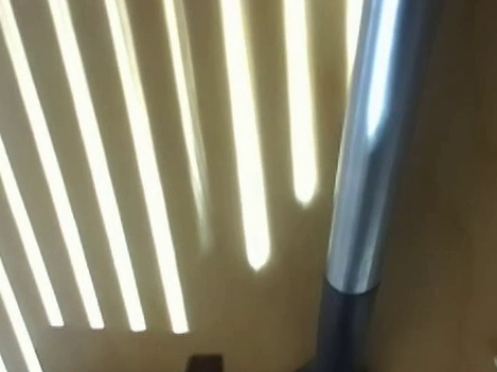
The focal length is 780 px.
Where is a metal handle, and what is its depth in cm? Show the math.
Pixel: (377, 107)
Edges: (351, 83), (417, 98)
Span in pixels = sqrt((417 - 351)^2 + (98 - 83)^2) = 68 px
Actual span: about 1.8 cm
Distance = focal length * actual span / span in pixels = 780 * 1.8 / 68 = 20.6 cm
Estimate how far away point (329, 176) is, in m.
0.254
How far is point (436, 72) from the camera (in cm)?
22.6
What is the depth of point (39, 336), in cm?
33.1
